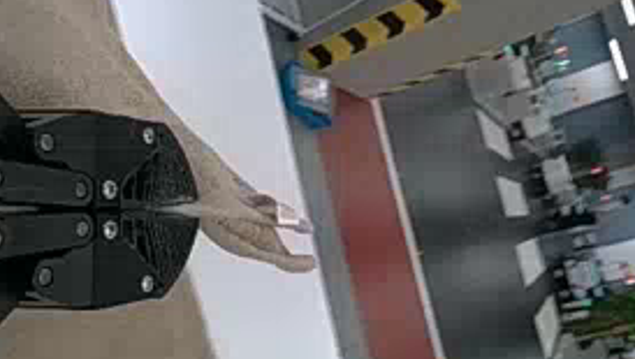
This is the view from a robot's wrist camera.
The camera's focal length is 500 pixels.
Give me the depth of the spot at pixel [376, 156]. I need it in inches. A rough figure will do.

125 in

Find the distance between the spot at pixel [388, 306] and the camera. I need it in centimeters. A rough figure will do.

271 cm

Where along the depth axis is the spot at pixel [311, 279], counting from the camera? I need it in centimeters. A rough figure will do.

55 cm

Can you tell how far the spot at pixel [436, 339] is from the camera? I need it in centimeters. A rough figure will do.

317 cm

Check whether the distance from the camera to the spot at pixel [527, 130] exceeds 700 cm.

yes

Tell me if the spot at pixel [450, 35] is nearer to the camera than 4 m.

yes

